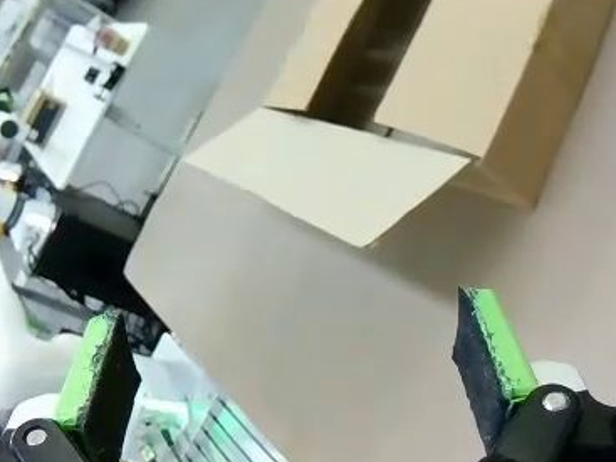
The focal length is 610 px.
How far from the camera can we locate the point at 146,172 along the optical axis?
327.2 centimetres

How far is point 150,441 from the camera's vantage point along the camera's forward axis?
966 millimetres

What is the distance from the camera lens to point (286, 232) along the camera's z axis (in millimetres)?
784

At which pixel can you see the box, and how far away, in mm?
(517, 63), 468 mm

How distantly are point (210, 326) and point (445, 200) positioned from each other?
0.382 meters

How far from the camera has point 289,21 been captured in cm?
99.5

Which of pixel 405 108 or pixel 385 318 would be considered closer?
pixel 405 108

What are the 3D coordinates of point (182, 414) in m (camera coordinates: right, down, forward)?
(-0.206, 0.309, 0.974)

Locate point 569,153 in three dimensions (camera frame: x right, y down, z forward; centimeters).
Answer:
(24.2, -6.7, 52.4)

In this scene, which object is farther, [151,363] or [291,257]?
[151,363]

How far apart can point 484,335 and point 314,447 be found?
21.01 inches

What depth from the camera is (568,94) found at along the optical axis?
0.519 meters

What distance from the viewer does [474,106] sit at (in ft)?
1.587

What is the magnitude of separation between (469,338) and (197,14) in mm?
3907

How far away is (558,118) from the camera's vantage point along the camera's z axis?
0.517 meters

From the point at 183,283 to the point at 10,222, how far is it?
128.8cm

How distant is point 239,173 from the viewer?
0.612 metres
